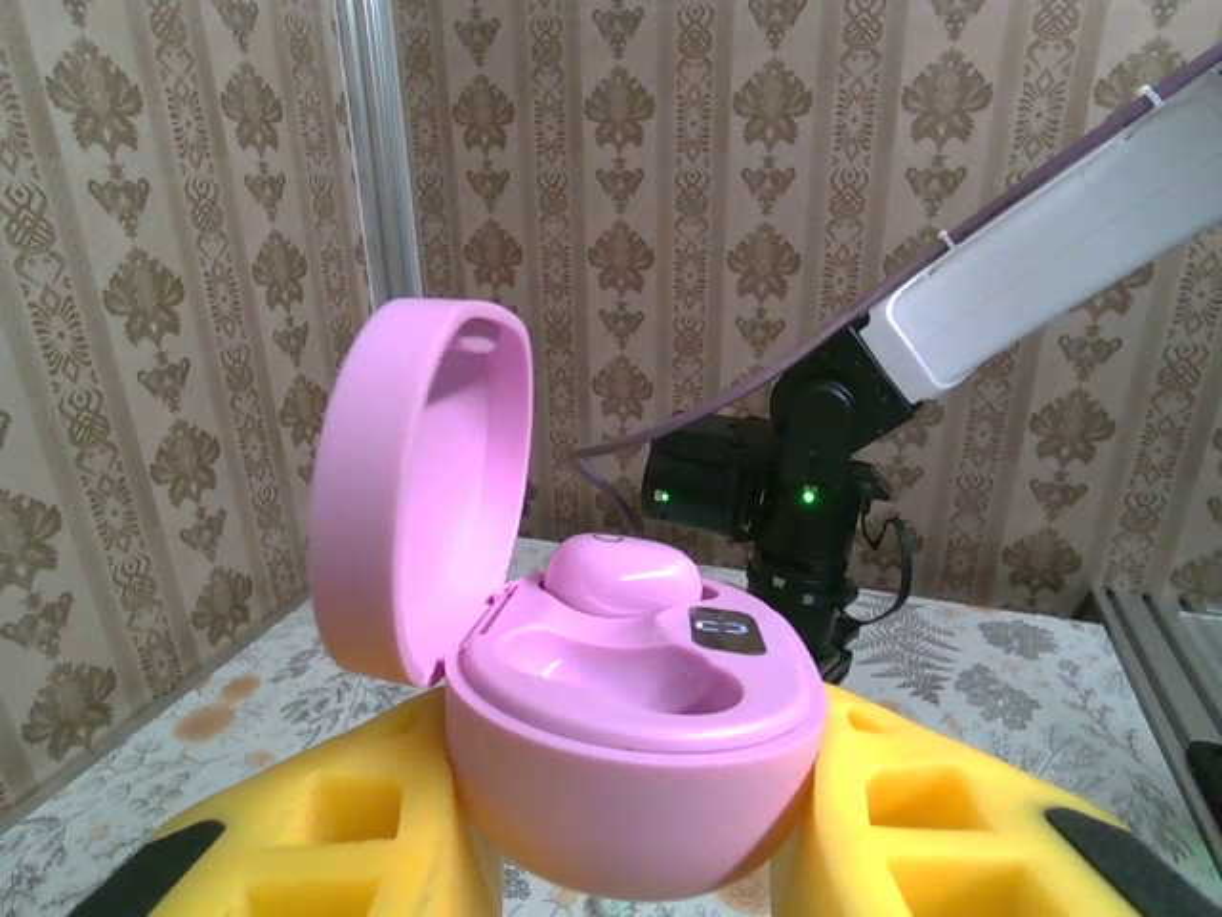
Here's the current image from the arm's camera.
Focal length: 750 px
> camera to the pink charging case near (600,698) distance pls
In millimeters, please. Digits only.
73
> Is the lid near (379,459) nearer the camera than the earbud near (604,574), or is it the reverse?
lid
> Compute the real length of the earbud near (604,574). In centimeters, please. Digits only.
2.1
